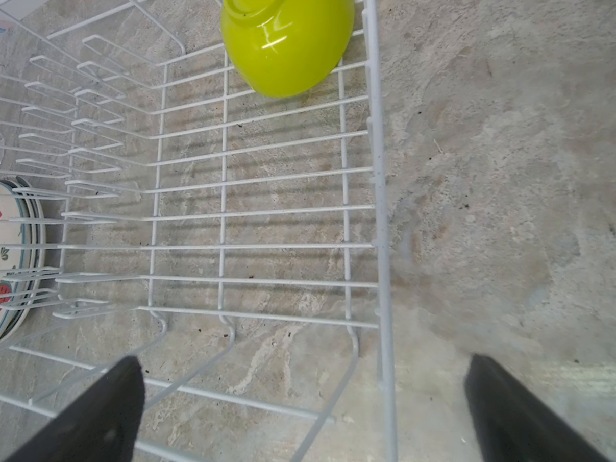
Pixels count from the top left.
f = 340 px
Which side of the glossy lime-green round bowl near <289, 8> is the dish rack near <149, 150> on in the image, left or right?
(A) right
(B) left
(B) left

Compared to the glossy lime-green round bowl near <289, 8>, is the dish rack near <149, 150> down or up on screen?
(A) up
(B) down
(B) down

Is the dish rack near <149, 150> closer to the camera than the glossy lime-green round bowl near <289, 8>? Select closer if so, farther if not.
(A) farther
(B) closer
(A) farther

